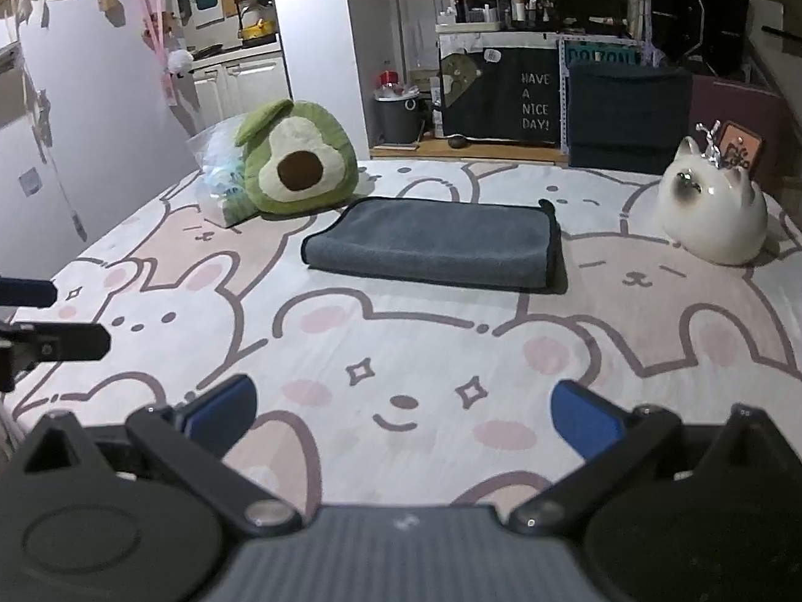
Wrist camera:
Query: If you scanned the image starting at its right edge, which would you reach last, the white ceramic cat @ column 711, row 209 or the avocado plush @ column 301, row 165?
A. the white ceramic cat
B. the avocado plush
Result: B
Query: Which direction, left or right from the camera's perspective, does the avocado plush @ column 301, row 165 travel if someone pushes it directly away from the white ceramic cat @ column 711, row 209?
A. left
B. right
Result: A
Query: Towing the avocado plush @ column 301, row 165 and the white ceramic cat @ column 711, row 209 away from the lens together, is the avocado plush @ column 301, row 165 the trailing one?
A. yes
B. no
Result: B
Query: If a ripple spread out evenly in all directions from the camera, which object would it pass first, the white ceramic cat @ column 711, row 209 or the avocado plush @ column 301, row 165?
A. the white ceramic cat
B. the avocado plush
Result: A
